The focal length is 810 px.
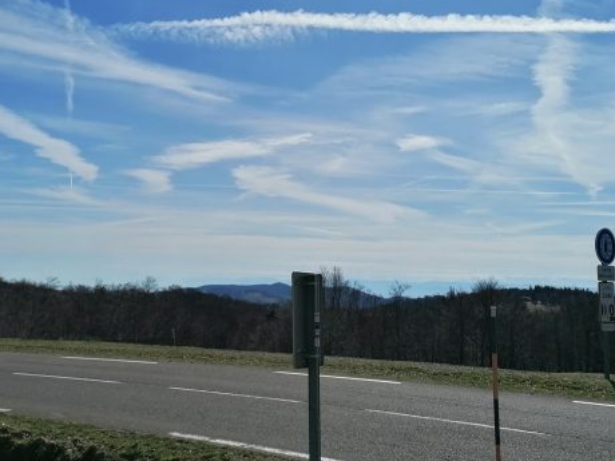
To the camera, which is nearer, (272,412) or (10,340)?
(272,412)

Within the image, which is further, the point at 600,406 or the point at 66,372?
the point at 66,372

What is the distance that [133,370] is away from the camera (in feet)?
59.5

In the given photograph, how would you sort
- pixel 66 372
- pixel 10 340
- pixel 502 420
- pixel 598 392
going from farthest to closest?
pixel 10 340
pixel 66 372
pixel 598 392
pixel 502 420

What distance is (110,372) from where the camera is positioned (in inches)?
706

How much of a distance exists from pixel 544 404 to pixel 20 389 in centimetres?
959

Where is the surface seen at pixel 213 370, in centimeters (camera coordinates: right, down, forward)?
(-214, 316, 1819)

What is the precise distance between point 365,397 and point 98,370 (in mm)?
6887

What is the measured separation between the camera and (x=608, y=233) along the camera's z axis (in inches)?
630

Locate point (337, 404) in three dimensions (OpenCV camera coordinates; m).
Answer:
(0.49, 2.92, 13.76)

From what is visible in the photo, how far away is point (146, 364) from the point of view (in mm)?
19409

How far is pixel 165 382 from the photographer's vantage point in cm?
1616

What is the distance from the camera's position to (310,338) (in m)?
6.77

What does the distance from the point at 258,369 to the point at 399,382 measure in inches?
147

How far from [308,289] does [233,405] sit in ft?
23.9

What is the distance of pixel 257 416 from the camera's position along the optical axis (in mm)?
12636

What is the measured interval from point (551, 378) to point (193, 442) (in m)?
8.60

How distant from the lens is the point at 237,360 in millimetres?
20295

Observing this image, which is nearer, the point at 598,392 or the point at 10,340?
the point at 598,392

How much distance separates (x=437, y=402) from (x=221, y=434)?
14.0 ft

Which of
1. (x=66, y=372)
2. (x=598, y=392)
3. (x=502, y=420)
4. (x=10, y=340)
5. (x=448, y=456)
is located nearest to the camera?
(x=448, y=456)

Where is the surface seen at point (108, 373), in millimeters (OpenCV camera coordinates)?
(-4395, 3165, 17689)

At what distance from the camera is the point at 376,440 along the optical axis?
36.0 feet
